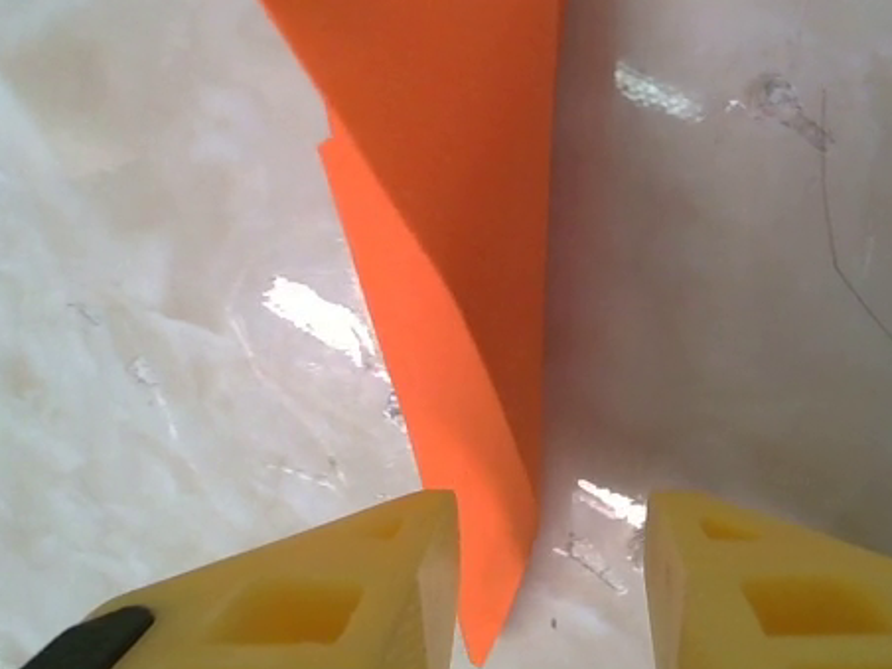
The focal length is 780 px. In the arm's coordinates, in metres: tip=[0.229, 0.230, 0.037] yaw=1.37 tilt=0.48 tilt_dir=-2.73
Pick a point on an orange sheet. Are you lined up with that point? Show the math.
Orange sheet: at (411, 91)
Where the gripper would land: (608, 443)
Gap right in the image ≈ -0.017 m
Gap up in the image ≈ 0.053 m
Image right, in the arm's axes = (cos(yaw), sin(yaw)) = (cos(1.37), sin(1.37)) = (0.199, 0.980)
Image up, in the arm's axes = (-sin(yaw), cos(yaw)) = (-0.980, 0.199)
Move = gap right · image right + gap up · image up = -0.017 · (0.199, 0.980) + 0.053 · (-0.980, 0.199) = (-0.055, -0.006) m
New position = tip + move = (0.229, 0.230) + (-0.055, -0.006) = (0.174, 0.224) m
Length of the move = √((-0.055)² + (-0.006)²) = 0.055 m
Lined up (within 0.02 m)? 0.055 ≥ 0.02, so no
